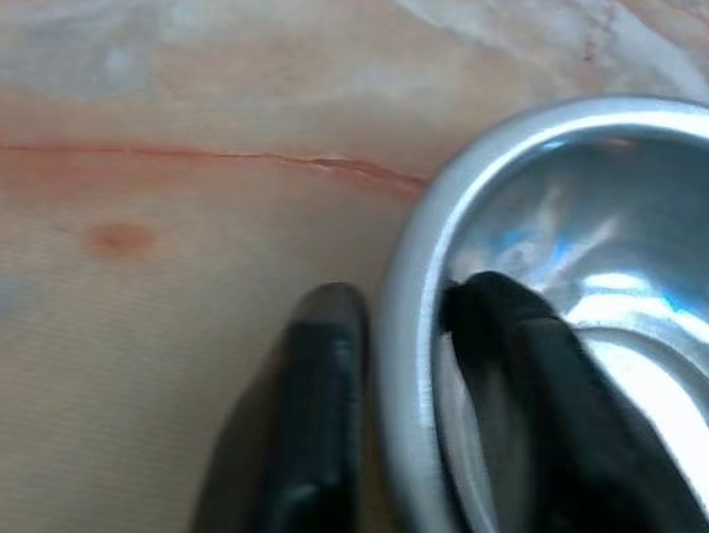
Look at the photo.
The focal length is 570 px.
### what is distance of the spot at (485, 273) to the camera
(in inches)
3.8 in

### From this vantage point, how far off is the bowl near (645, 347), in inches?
5.2 in

